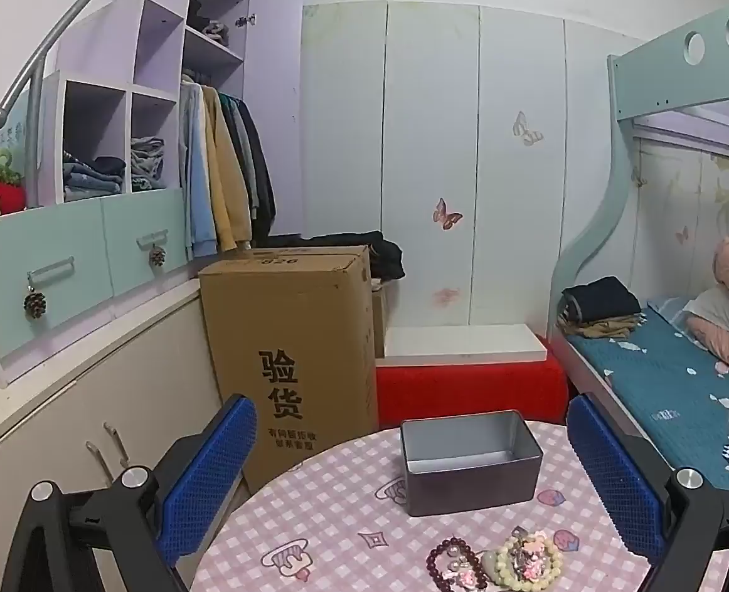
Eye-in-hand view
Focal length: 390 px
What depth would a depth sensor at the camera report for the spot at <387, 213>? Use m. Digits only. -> 1.6
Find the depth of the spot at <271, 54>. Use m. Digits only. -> 1.4
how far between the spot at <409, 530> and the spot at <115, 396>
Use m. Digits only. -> 0.7
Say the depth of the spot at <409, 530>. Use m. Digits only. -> 0.4
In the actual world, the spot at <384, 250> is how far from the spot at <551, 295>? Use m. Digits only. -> 0.8
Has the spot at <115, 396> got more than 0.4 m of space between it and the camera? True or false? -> true
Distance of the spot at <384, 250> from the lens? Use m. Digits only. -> 1.4
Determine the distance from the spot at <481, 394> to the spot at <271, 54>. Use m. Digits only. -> 1.7
